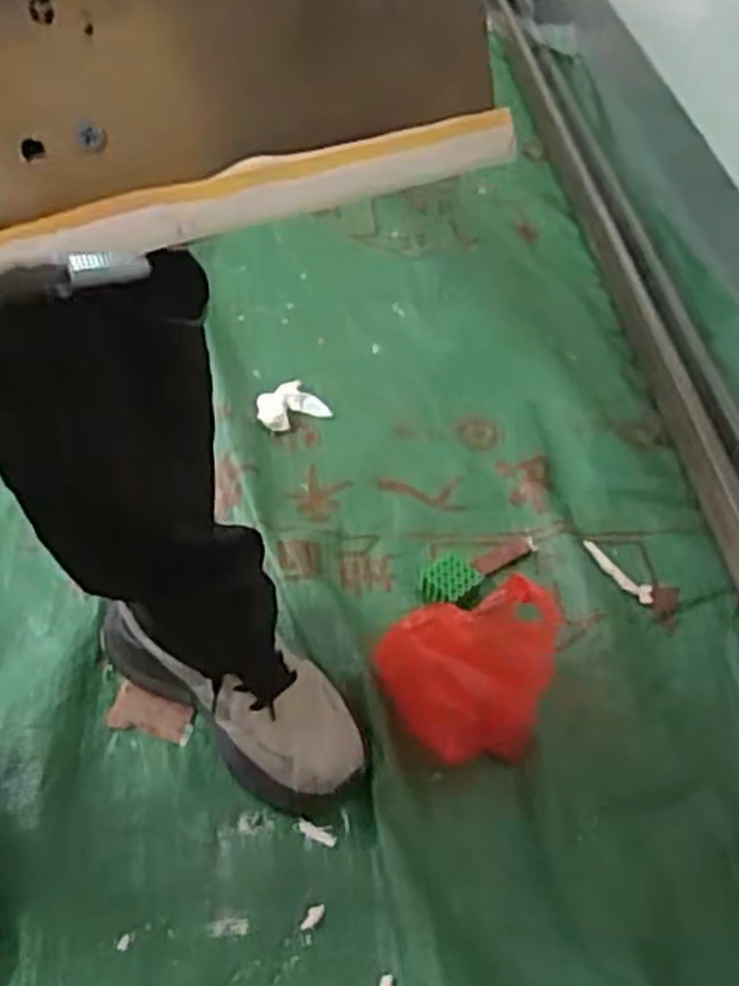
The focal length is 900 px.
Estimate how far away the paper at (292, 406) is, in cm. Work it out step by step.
Opposite edges: (257, 421), (323, 400)
Real size ≈ 8.0 cm
Size in the image = √((323 − 257)² + (421 − 400)²) = 69 px
Depth = focal length × real size ÷ size in the image = 900 × 8.0 ÷ 69 = 104.3 cm
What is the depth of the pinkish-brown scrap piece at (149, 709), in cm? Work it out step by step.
Opposite edges: (112, 702), (188, 733)
Real size ≈ 7.2 cm
Size in the image = √((188 − 112)² + (733 − 702)²) = 82 px
Depth = focal length × real size ÷ size in the image = 900 × 7.2 ÷ 82 = 79.0 cm
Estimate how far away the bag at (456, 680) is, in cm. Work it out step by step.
Opposite edges: (510, 574), (510, 760)
Real size ≈ 16.0 cm
Size in the image = 760 − 574 = 186 px
Depth = focal length × real size ÷ size in the image = 900 × 16.0 ÷ 186 = 77.4 cm
